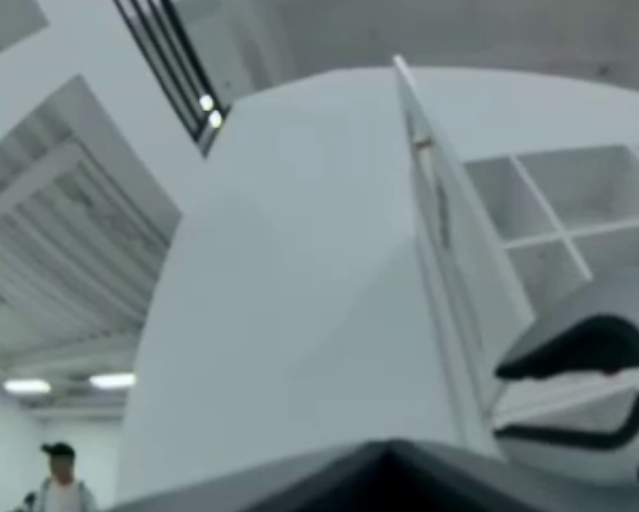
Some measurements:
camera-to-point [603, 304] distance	11 cm
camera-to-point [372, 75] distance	203 cm
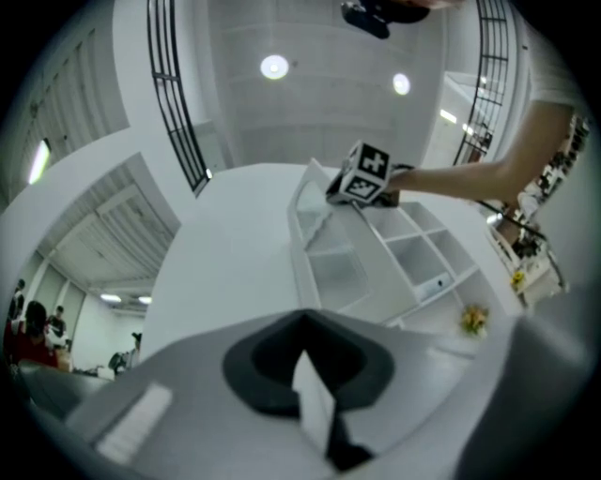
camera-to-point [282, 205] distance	123 cm
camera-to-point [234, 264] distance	82 cm
